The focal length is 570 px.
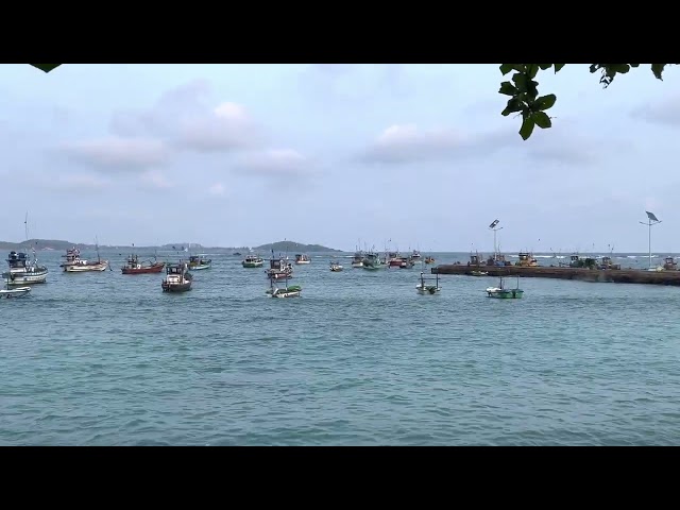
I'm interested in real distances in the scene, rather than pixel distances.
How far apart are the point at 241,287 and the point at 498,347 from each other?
4841 cm

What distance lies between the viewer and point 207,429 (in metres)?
16.1

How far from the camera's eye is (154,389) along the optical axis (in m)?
21.6

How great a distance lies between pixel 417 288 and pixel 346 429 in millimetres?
52411

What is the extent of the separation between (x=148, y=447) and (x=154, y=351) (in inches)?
1202

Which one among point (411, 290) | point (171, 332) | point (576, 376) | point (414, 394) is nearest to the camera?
point (414, 394)

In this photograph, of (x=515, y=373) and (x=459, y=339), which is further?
(x=459, y=339)

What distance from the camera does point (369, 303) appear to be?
5428 centimetres

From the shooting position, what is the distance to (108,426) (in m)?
16.7

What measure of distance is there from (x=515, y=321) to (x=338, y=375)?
73.0 feet

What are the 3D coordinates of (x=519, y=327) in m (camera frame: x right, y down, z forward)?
(11.96, 4.86, 38.34)

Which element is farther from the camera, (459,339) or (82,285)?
(82,285)

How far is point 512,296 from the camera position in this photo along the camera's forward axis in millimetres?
56469

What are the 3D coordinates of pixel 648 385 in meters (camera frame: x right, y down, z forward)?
(11.64, 4.91, 21.64)

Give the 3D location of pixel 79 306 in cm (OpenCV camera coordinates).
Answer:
(-2277, 450, 5009)

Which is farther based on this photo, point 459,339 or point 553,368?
point 459,339

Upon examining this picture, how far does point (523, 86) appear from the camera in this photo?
2059 millimetres

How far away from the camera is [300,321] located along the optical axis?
135ft

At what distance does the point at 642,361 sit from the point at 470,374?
9.38 m

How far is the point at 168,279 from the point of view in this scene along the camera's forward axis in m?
63.1

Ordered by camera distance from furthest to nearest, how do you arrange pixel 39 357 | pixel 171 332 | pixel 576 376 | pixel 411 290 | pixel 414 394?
pixel 411 290
pixel 171 332
pixel 39 357
pixel 576 376
pixel 414 394

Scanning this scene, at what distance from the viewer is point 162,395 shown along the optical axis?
20.6 meters

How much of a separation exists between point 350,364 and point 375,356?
2570 millimetres
